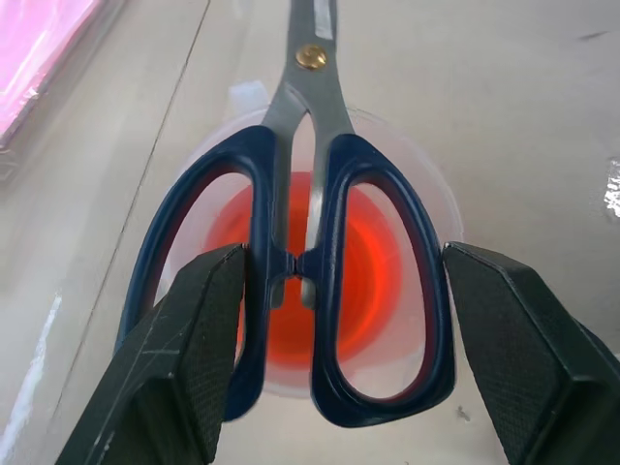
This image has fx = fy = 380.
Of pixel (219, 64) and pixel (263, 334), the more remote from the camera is pixel (219, 64).
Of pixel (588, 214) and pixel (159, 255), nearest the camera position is pixel (159, 255).
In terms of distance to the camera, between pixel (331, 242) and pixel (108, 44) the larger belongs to pixel (108, 44).
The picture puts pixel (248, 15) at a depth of 0.243 m.
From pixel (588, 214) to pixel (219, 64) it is 0.242 m.
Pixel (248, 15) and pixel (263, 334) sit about 0.225 m from each other.
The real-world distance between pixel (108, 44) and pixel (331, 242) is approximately 0.217 m.
